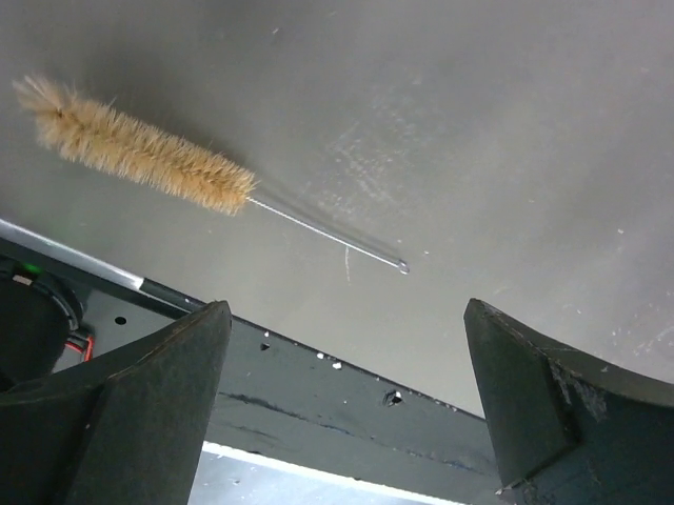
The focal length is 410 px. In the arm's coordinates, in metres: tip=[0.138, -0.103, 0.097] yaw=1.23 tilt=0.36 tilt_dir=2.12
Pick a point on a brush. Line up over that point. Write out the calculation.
Brush: pixel (137, 146)
Going straight down, the gripper lands at: (308, 197)
Gap right in the image ≈ -0.075 m
Gap up in the image ≈ 0.039 m
Image right, in the arm's axes = (cos(yaw), sin(yaw)) = (cos(1.23), sin(1.23)) = (0.334, 0.942)
Image up, in the arm's axes = (-sin(yaw), cos(yaw)) = (-0.942, 0.334)
Move = gap right * image right + gap up * image up = -0.075 * (0.334, 0.942) + 0.039 * (-0.942, 0.334) = (-0.062, -0.058) m
New position = tip + move = (0.138, -0.103) + (-0.062, -0.058) = (0.076, -0.161) m
Length of the move = sqrt((-0.062)^2 + (-0.058)^2) = 0.085 m
Already lined up (within 0.02 m)? 0.085 >= 0.02, so no
